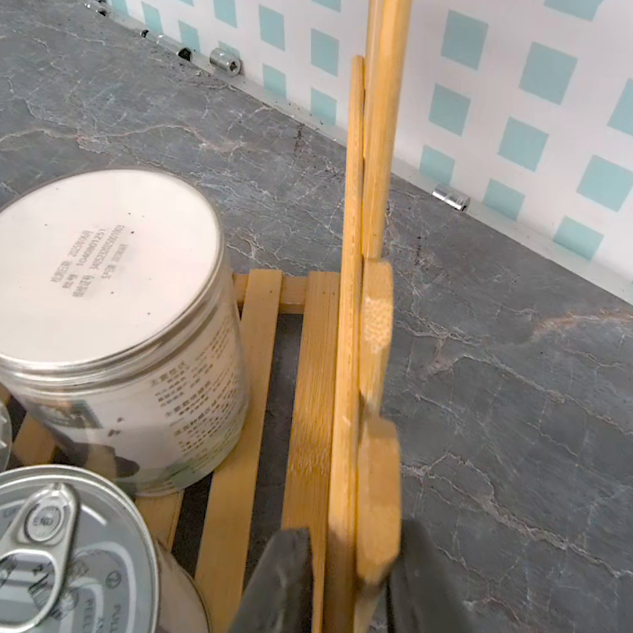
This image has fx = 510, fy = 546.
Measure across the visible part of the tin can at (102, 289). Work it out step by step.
Physical size ~ 12.2 cm
Opposite edges: (20, 198), (237, 439)
Size in pixels = sqrt((237 - 20)**2 + (439 - 198)**2) = 324 px
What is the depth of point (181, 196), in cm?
19.1
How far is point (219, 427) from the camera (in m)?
0.211
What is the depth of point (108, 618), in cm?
12.5
